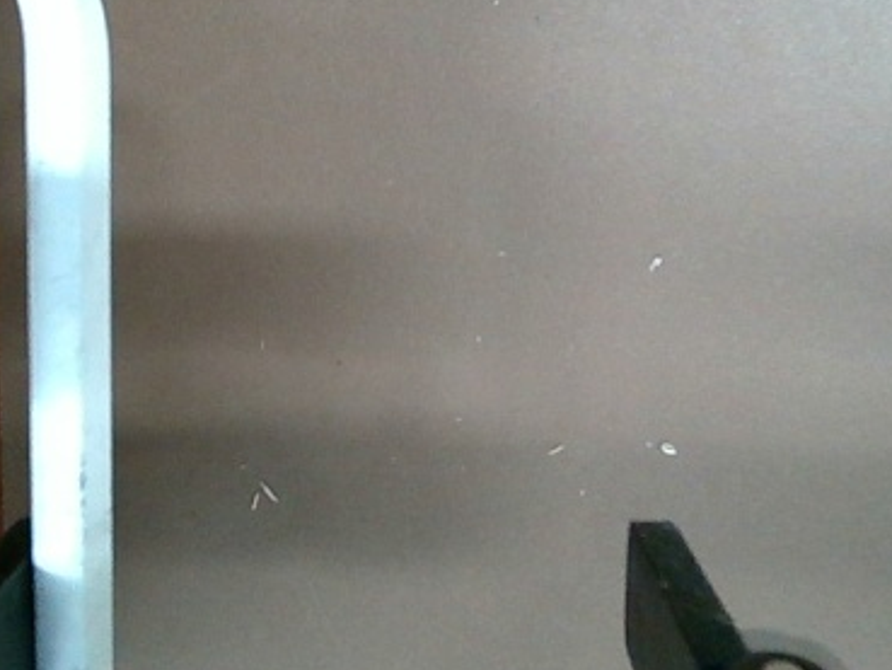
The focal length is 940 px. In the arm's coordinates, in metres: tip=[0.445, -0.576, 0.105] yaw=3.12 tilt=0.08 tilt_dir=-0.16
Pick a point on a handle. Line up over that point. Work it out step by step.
Handle: at (68, 245)
Where the gripper would land: (409, 408)
Offset right in the picture ≈ -0.031 m
Offset up in the picture ≈ 0.063 m
Picture right, in the arm's axes = (cos(yaw), sin(yaw)) = (cos(3.12), sin(3.12)) = (-1.000, 0.022)
Picture up, in the arm's axes = (-sin(yaw), cos(yaw)) = (-0.022, -1.000)
Move = offset right × picture right + offset up × picture up = -0.031 × (-1.000, 0.022) + 0.063 × (-0.022, -1.000) = (0.030, -0.064) m
Target = tip + move = (0.445, -0.576) + (0.030, -0.064) = (0.475, -0.640) m
Length of the move = √(0.030² + (-0.064)²) = 0.071 m
Lined up already (within 0.02 m)? 0.071 ≥ 0.02, so no
